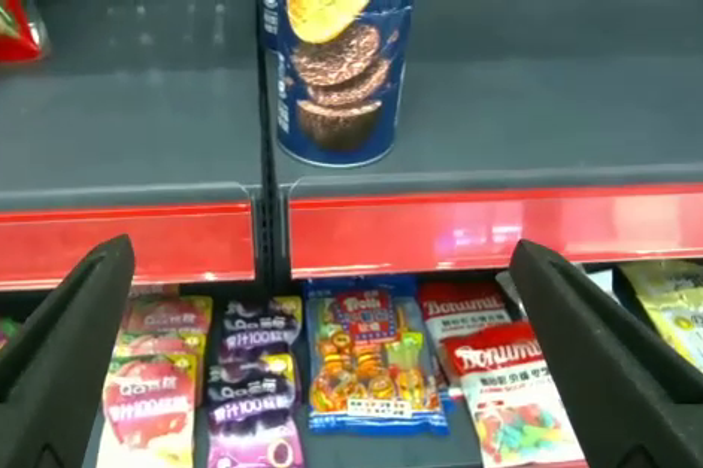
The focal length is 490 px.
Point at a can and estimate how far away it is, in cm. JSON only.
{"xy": [341, 39], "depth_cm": 20.7}
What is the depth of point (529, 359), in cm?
59.3
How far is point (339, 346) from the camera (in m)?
0.62
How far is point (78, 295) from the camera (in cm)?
10.1
